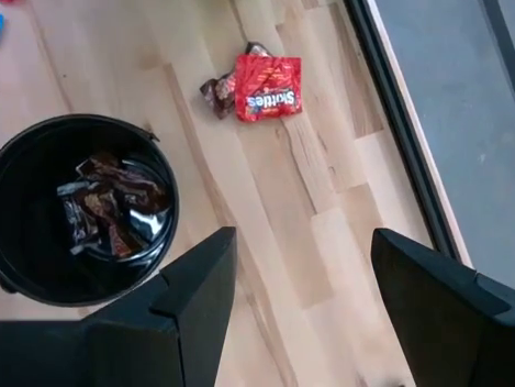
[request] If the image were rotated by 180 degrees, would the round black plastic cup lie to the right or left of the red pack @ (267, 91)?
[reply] right
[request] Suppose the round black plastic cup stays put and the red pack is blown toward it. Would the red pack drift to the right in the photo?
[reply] no
